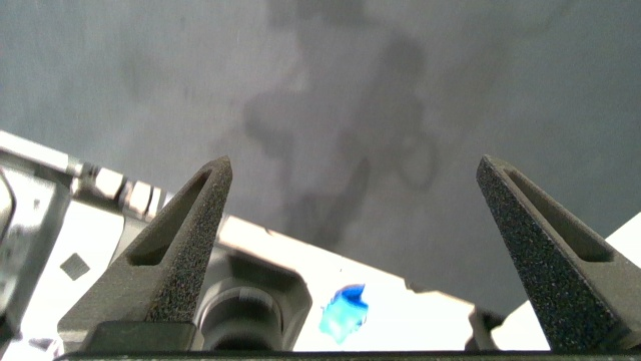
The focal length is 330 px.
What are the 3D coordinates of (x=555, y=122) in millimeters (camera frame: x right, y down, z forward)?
(176, -44, 247)

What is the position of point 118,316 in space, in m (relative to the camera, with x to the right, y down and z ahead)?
(-0.040, 0.026, 0.062)

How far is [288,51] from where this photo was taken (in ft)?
0.716

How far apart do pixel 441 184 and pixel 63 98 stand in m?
0.296

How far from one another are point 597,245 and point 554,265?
0.040 ft

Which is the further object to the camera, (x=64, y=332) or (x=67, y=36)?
(x=67, y=36)

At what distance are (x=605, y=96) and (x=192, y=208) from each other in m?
0.291

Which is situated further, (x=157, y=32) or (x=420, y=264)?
(x=420, y=264)

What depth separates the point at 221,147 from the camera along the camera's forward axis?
0.254m

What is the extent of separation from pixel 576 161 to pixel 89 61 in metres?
0.375

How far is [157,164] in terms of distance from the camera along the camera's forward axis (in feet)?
0.859

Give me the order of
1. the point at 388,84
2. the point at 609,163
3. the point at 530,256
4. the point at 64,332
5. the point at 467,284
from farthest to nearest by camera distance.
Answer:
the point at 467,284, the point at 609,163, the point at 388,84, the point at 530,256, the point at 64,332

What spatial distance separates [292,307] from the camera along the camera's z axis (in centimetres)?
37.4

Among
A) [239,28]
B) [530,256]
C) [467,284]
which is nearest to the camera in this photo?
[530,256]

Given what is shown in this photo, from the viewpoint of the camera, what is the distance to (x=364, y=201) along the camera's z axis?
11.15 inches

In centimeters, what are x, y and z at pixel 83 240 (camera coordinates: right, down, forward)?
(-25.7, 6.3, 34.4)

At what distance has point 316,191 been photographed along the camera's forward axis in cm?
27.7

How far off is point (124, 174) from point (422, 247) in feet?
0.890

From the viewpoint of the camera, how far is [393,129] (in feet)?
0.816

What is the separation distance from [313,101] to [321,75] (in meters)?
0.019

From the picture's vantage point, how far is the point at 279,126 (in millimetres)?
246

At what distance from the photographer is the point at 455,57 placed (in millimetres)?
221

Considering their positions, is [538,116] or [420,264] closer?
[538,116]
